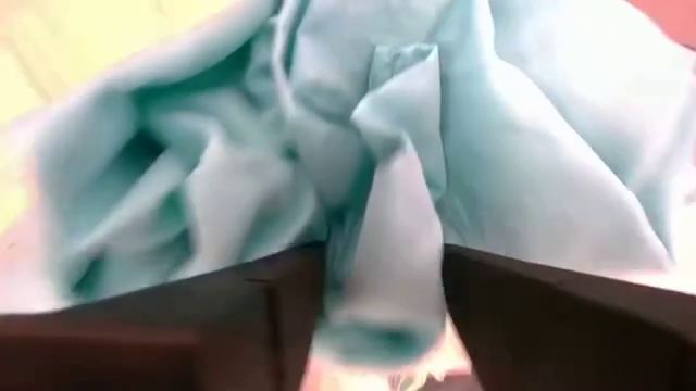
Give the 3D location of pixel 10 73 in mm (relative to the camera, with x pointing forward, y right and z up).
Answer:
(168, -162, 59)

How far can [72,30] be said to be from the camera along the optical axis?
16.7 centimetres

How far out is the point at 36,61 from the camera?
168mm

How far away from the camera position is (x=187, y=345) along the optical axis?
0.036m

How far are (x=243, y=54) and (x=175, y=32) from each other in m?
0.082

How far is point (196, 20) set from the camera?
173 millimetres

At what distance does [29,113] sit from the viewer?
17.4 cm

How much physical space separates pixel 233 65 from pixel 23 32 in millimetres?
126

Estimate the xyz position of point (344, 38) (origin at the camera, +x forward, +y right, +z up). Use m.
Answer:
(0.116, -0.002, 0.053)

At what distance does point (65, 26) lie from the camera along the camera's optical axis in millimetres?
166

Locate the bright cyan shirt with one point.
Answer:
[380,217]

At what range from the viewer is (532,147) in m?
0.106

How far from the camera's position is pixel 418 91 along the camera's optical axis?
108mm

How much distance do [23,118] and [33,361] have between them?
7.76 inches
